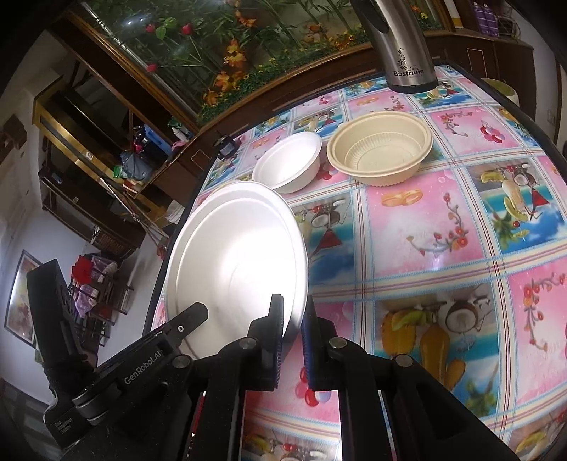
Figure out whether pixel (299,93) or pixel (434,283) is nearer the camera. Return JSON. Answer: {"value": "pixel (434,283)"}
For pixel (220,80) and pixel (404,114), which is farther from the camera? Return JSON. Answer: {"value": "pixel (220,80)"}
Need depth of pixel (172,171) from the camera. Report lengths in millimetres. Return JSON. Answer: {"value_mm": 1434}
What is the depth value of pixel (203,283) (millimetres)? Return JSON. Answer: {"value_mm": 192}
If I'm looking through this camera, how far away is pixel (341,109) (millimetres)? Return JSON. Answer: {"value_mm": 417}
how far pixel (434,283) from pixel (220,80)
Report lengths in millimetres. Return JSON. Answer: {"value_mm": 1447}
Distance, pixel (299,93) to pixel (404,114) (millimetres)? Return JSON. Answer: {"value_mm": 1072}
